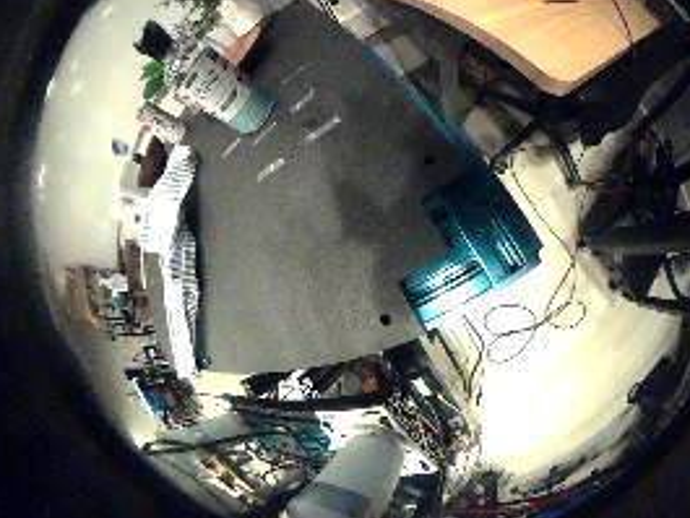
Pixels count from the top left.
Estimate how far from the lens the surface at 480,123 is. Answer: 26 inches
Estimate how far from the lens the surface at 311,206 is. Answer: 7 inches
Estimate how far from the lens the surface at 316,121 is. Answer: 7 inches
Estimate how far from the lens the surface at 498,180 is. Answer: 4 inches
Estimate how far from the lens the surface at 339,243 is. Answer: 7 inches
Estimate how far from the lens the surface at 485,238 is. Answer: 5 inches
